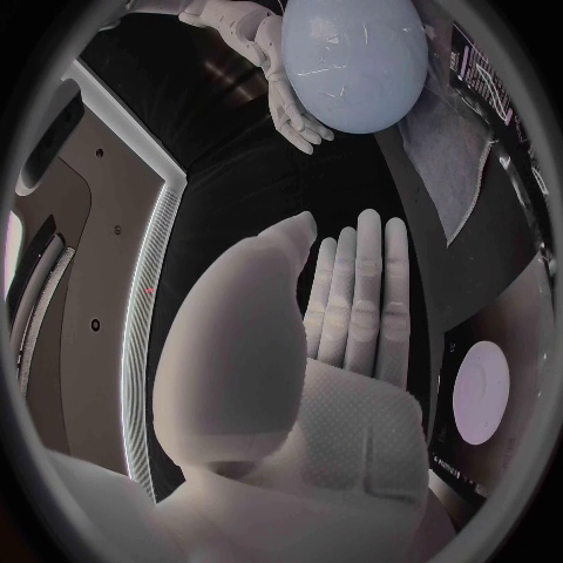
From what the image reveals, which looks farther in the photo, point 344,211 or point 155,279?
point 155,279

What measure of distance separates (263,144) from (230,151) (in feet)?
1.153

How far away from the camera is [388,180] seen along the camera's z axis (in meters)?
0.606

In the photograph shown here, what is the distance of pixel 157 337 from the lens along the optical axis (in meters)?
0.926

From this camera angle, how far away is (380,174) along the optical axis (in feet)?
2.062

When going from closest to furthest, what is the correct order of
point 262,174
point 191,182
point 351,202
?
1. point 351,202
2. point 262,174
3. point 191,182

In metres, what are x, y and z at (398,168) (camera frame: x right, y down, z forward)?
(0.247, -0.197, 0.259)

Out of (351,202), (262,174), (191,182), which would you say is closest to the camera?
(351,202)

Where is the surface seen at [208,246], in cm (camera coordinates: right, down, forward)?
(-46.9, -17.5, 92.0)

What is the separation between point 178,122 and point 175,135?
11.9 centimetres

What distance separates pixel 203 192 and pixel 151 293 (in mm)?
770

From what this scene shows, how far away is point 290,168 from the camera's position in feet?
2.731

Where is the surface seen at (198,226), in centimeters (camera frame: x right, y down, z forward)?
(-60.6, -31.5, 102.3)

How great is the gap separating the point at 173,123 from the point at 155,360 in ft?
5.047

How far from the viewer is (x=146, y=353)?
2.961ft

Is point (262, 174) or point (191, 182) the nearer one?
point (262, 174)

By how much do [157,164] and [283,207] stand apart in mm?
1241

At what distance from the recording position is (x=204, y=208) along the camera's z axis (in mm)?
1055

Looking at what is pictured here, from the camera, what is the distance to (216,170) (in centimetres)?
114.7

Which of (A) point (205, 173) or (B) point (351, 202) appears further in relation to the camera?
(A) point (205, 173)

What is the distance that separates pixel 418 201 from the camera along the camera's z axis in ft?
0.707

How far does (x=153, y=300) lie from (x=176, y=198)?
2.567 ft

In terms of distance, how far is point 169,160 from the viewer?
3.584 feet
